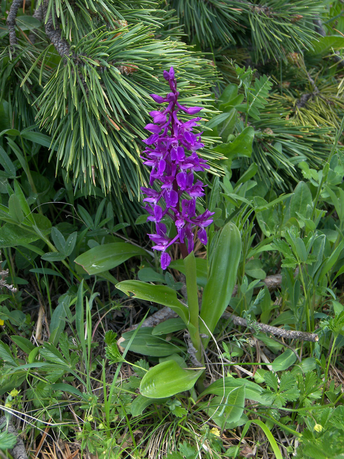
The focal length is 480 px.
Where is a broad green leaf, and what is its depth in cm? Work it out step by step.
Pixel: (220, 278)
Opposite edges: (204, 346), (233, 224)
Size in pixels = sqrt((233 - 204)^2 + (346 - 224)^2) = 125 px
True size ≈ 8.3 cm
Depth = focal length * true size / size in pixels = 480 * 8.3 / 125 = 31.9 cm
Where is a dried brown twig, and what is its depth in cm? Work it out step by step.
Pixel: (236, 319)
Opposite edges: (124, 330), (317, 336)
Size in pixels = sqrt((317 - 124)^2 + (336 - 330)^2) = 193 px
True size ≈ 13.5 cm
Depth = focal length * true size / size in pixels = 480 * 13.5 / 193 = 33.6 cm
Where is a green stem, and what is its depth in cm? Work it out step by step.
Pixel: (193, 304)
Opposite edges: (189, 253), (199, 361)
Size in pixels = sqrt((199 - 189)^2 + (361 - 253)^2) = 108 px
True size ≈ 6.7 cm
Depth = focal length * true size / size in pixels = 480 * 6.7 / 108 = 29.8 cm
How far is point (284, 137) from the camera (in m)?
0.415
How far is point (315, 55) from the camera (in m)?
0.475
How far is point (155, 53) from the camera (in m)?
0.301
